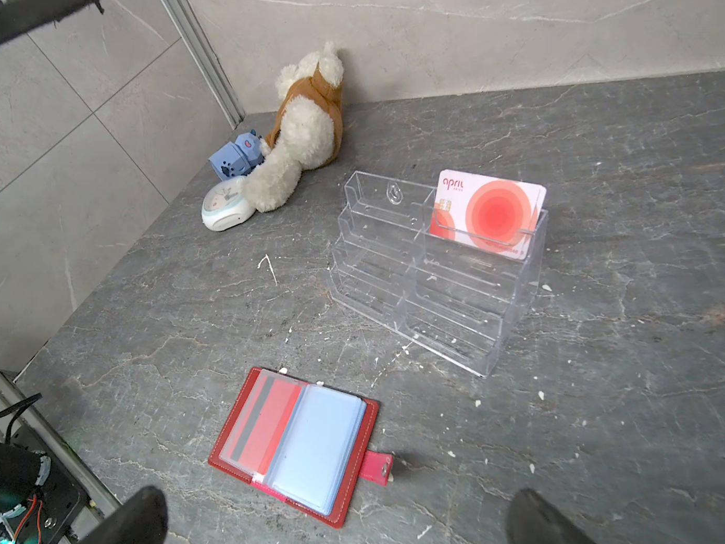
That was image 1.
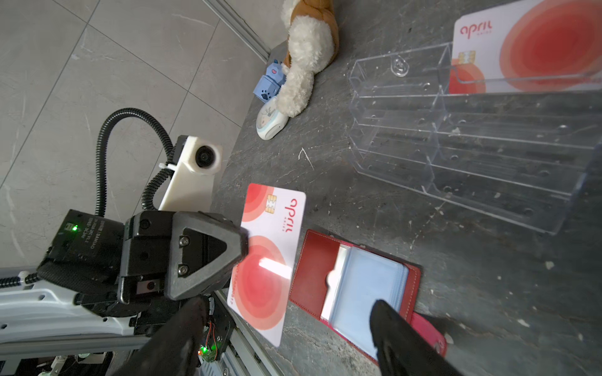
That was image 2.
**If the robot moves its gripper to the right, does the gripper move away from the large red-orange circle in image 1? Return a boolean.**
false

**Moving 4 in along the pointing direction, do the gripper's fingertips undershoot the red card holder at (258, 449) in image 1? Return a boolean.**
true

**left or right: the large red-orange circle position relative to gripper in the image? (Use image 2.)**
left

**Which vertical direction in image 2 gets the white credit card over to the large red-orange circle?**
down

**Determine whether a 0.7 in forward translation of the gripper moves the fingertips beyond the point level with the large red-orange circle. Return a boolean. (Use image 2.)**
false

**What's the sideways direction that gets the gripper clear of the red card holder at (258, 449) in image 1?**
right

